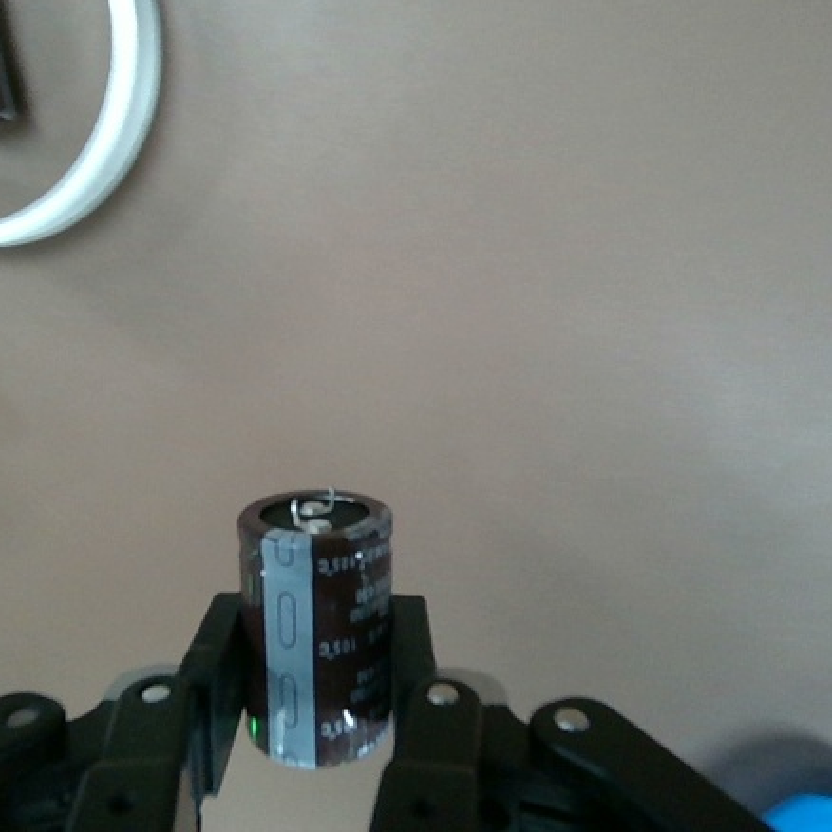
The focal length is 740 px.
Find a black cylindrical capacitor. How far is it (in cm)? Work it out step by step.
Pixel: (312, 546)
Endpoints: (315, 491), (315, 766)
Apparent size = 766 - 491 = 275 px
Physical size ≈ 5.4 cm
Depth = focal length * physical size / apparent size = 740 * 5.4 / 275 = 14.5 cm
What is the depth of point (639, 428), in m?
0.31
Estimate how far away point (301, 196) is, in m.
0.30
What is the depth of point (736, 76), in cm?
27.3
